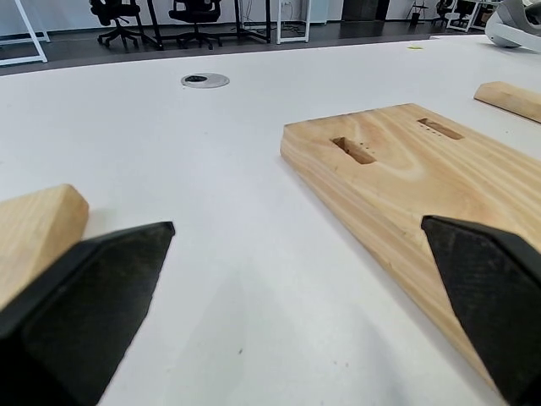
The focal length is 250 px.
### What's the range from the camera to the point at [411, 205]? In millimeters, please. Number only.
135

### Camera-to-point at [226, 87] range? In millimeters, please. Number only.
355

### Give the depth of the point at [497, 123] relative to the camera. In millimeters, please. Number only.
316

